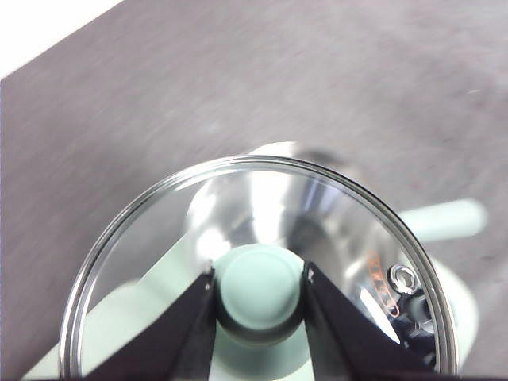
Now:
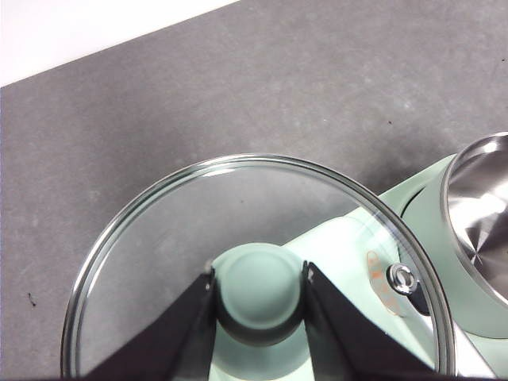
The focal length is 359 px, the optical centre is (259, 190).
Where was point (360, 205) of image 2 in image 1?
moved
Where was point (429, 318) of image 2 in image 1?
moved
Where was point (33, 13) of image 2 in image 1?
out of view
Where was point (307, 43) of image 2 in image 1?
[99, 92]
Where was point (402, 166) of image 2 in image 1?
hidden
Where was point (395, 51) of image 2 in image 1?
[192, 75]
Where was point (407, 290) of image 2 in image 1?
moved
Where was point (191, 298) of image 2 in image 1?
on the gripper
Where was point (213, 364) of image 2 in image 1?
moved
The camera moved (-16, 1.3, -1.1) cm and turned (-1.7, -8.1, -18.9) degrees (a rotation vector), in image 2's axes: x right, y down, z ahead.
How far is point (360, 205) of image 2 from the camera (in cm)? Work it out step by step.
Same point in image 1: it moved, so can't triangulate
Depth by eye ~ 16.9 cm
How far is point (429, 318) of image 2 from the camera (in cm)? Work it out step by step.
Same point in image 1: it moved, so can't triangulate
Depth by eye ~ 14.9 cm
